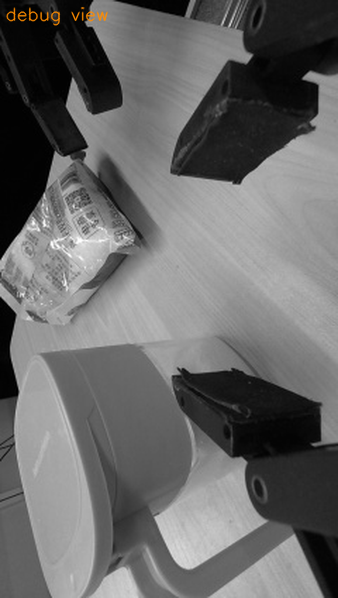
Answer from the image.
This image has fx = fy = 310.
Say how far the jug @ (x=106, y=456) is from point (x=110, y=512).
About 0.016 m.
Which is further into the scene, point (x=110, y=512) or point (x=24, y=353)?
Point (x=24, y=353).
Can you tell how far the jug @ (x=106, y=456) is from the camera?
About 0.104 m.
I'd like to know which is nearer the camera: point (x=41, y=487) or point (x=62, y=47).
Point (x=41, y=487).
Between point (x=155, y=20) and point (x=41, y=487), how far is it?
About 0.351 m.
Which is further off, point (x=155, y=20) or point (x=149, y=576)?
Point (x=155, y=20).
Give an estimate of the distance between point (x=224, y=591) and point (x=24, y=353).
About 0.491 m.
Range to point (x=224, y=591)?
About 0.196 m.
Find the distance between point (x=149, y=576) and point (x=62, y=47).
About 0.256 m.
